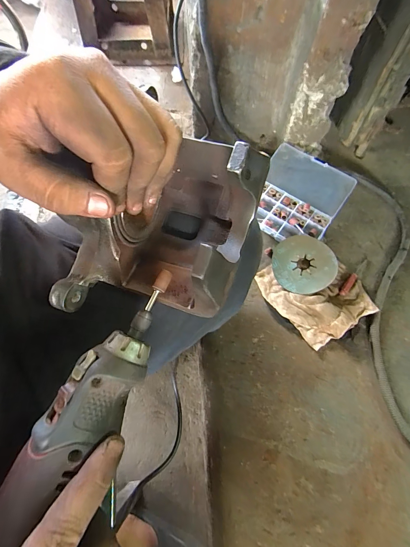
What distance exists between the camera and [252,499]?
0.390 meters

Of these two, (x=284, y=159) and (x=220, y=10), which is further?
(x=284, y=159)

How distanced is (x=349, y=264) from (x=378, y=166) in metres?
0.271

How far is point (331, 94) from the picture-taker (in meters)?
0.529

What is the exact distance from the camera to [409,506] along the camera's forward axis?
0.388 metres

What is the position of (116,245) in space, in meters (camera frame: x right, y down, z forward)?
(-0.058, -0.018, 0.189)

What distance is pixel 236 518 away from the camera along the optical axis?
384 millimetres

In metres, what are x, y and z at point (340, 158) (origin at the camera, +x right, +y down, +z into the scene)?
(0.308, -0.261, 0.655)

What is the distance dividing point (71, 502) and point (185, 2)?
0.638 m

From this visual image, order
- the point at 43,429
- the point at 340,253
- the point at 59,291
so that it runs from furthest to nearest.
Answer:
the point at 340,253 > the point at 59,291 > the point at 43,429

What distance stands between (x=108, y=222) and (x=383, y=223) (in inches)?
22.98

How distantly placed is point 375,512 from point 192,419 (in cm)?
35.5

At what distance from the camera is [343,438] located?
422 mm

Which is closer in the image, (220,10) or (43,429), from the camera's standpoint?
(43,429)

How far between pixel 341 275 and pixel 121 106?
19.13 inches

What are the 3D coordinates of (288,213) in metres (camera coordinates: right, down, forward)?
(0.165, -0.118, 0.567)

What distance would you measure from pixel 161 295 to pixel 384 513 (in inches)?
17.56

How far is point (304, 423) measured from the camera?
0.429 metres

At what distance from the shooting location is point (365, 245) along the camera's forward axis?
0.559 metres

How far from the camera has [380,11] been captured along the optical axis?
465 millimetres

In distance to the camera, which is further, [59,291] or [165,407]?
[165,407]

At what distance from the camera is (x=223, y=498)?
0.398m

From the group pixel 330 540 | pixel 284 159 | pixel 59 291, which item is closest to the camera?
pixel 59 291
